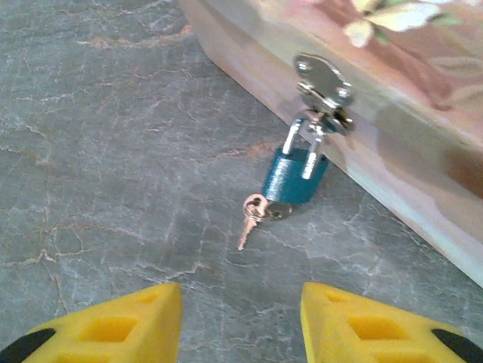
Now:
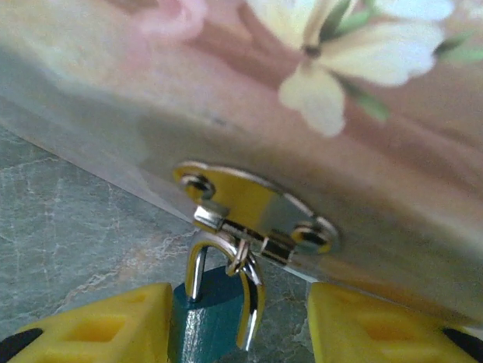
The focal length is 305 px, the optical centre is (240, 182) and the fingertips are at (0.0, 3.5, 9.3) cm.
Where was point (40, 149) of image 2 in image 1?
[220, 70]
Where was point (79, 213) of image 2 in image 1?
[234, 112]
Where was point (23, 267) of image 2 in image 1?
[197, 135]
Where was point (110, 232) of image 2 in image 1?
[248, 128]
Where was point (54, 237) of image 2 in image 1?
[217, 123]
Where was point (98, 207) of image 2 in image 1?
[245, 111]
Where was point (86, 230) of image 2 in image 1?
[235, 123]
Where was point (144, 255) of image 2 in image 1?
[264, 146]
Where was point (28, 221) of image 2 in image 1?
[205, 111]
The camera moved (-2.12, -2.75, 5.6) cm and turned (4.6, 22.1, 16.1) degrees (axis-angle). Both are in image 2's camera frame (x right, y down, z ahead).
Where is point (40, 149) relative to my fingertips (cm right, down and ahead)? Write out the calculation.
In image 1: (220, 70)
Lens distortion: small
Without the rotation = (220, 70) rotated by (-4.6, -22.1, -16.1) degrees = (64, 113)
Parallax in y = 113 − 149 = -36 px
Pixels from centre = 113 − 182 = -69 px
Depth = (focal length × move down − pixels from centre × move ahead) / parallax = (305 × (-2.75) − (-69) × 5.6) / (-36) = (-838.75 − (-386.4)) / (-36) = -452.35 / (-36) = 12.6 cm
Right of the camera = (x − centre x) × depth / focal length = (40 − 240) × 12.6 / 305 = -8.3 cm
Down from the camera = (y − centre y) × depth / focal length = (149 − 182) × 12.6 / 305 = -1.4 cm
From the fingertips = (right, down, depth) − fingertips = (-8.3, -1.4, 12.6) − (0.0, 3.5, 9.3) = (-8.3, -4.9, 3.3) cm
If I closed now, would that point be between the fingertips? no
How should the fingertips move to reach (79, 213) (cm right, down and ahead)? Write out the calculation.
In image 1: (234, 112)
Lens distortion: small
Without the rotation = (234, 112) rotated by (-4.6, -22.1, -16.1) degrees = (94, 154)
Parallax in y = 154 − 213 = -59 px
Pixels from centre = 154 − 182 = -28 px
Depth = (focal length × move down − pixels from centre × move ahead) / parallax = (305 × (-2.75) − (-28) × 5.6) / (-59) = (-838.75 − (-156.8)) / (-59) = -681.95 / (-59) = 11.6 cm
Right of the camera = (x − centre x) × depth / focal length = (79 − 240) × 11.6 / 305 = -6.1 cm
Down from the camera = (y − centre y) × depth / focal length = (213 − 182) × 11.6 / 305 = 1.2 cm
From the fingertips = (right, down, depth) − fingertips = (-6.1, 1.2, 11.6) − (0.0, 3.5, 9.3) = (-6.1, -2.3, 2.3) cm
If I closed now, would that point be between the fingertips? no
